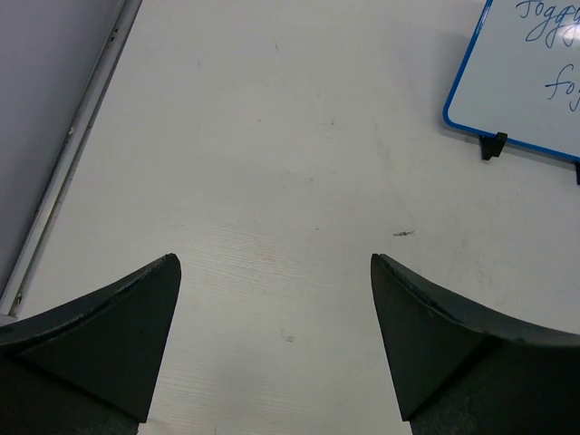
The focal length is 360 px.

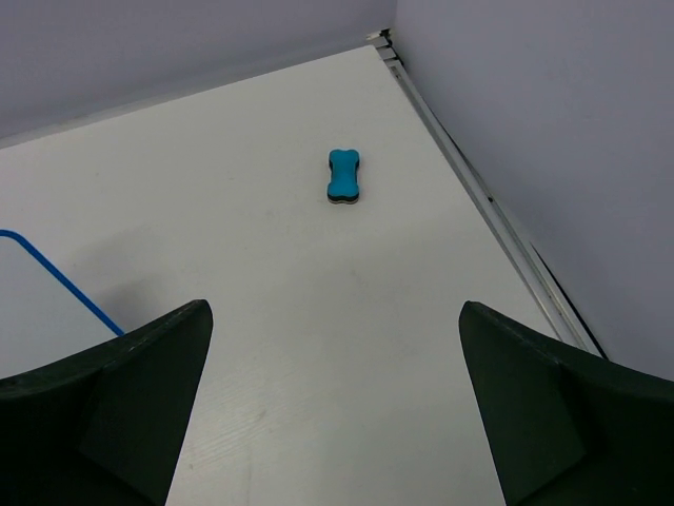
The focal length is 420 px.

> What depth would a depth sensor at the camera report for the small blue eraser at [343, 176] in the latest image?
517 millimeters
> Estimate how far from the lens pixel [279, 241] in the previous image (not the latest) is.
418 millimeters
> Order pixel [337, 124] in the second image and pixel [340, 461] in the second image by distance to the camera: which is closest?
Pixel [340, 461] in the second image
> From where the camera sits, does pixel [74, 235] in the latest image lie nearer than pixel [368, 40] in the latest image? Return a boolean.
True
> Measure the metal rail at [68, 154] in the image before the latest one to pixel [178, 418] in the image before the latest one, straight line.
325 millimeters
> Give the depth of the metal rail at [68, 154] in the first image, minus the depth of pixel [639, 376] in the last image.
343 millimeters
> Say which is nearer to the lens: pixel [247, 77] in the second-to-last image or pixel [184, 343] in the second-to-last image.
Pixel [184, 343] in the second-to-last image
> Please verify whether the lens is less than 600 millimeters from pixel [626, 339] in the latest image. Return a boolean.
True
